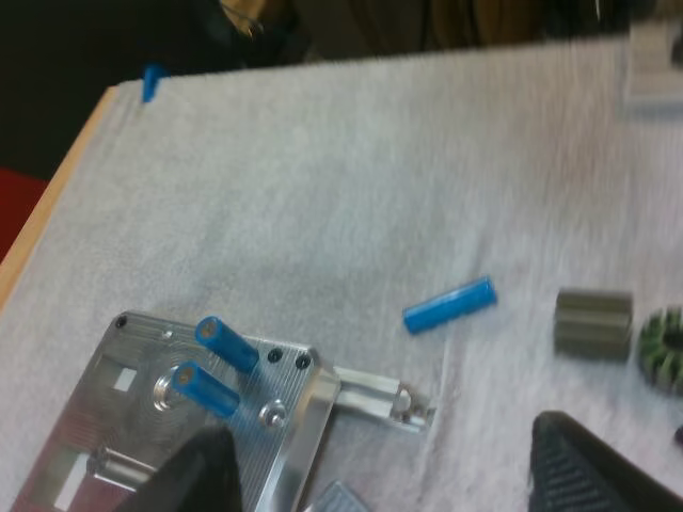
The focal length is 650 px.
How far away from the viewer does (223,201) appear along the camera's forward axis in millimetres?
605

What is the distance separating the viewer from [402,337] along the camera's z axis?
17.94 inches

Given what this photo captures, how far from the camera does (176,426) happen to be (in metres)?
0.415

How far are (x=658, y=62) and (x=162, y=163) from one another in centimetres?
46.6

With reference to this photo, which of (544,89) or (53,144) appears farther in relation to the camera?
(53,144)

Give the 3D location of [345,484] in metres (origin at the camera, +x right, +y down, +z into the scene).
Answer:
(-0.006, 0.129, 0.385)

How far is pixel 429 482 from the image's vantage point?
39.5cm

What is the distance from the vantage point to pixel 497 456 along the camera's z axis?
1.273 ft

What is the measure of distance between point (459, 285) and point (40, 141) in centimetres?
85.1

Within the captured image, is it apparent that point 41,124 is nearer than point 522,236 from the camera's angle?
No

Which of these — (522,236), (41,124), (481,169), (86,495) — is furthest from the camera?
(41,124)

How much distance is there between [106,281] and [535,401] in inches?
15.94

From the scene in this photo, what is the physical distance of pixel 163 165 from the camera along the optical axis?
0.669 metres

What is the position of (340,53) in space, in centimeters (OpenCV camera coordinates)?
(-3.8, -59.0, 180.0)

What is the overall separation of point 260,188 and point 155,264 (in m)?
0.118

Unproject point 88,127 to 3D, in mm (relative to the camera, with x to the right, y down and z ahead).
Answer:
(-310, -163, 761)

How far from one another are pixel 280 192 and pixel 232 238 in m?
0.059

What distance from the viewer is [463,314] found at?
1.444ft

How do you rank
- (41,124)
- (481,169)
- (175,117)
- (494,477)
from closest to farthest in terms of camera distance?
1. (494,477)
2. (481,169)
3. (175,117)
4. (41,124)

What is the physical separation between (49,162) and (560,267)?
90.8 cm

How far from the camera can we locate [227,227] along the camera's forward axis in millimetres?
583

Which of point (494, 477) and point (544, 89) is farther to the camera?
point (544, 89)

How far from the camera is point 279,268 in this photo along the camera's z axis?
0.535 meters
